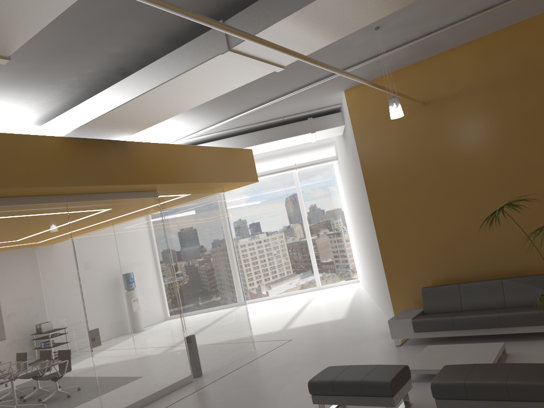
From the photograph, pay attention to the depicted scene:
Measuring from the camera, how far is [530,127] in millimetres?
7114

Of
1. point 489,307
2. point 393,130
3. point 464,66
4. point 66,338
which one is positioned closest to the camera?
point 66,338

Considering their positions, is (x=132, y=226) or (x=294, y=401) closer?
(x=294, y=401)

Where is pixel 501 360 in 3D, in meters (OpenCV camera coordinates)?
(2.85, 1.95, 5.84)

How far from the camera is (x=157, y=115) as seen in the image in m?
6.45

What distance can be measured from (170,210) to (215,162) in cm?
125

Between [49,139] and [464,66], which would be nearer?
[49,139]

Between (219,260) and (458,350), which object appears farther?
(219,260)

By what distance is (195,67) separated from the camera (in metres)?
5.07

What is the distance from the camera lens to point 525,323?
249 inches

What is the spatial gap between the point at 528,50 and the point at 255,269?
11.8 meters

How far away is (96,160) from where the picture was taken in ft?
22.1

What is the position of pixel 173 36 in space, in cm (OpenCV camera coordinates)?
(-110, -188, 531)

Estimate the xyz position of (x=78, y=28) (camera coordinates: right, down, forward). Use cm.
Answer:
(-194, -176, 471)

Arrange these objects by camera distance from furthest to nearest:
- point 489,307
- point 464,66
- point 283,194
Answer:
point 283,194
point 464,66
point 489,307

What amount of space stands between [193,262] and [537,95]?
243 inches

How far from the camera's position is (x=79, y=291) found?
664cm

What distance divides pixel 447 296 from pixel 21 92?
6.82 meters

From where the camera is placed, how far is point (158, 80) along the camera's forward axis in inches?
212

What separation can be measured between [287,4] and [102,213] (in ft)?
14.5

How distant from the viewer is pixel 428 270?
8.11 meters

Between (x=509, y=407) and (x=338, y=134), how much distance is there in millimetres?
7487

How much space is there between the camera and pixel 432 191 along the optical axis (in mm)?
8001
